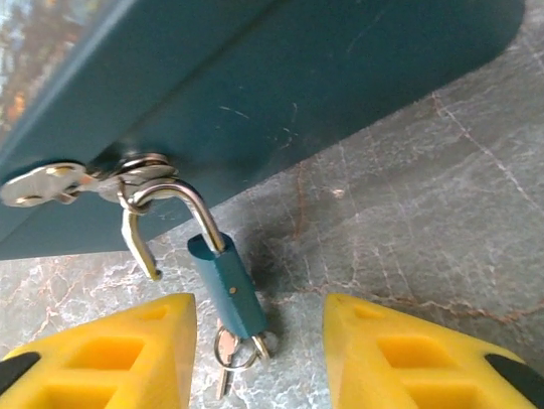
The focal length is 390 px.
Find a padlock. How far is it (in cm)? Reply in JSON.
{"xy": [227, 283], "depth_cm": 10.3}
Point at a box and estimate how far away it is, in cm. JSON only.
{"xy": [336, 46], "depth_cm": 6.7}
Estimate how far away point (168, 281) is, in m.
0.152
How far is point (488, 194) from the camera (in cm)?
8.3
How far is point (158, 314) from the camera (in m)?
0.080
